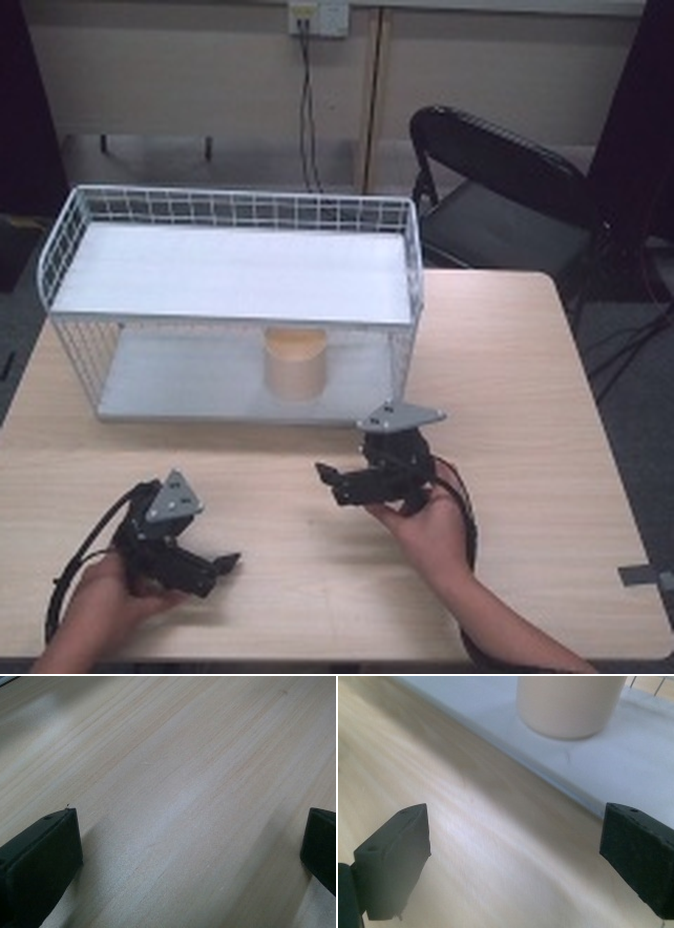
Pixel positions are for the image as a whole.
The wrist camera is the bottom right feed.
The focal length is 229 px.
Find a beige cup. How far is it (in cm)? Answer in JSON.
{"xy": [569, 702], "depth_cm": 16.9}
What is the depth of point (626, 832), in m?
0.08
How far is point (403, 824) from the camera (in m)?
0.08
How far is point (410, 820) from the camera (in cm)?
8.3
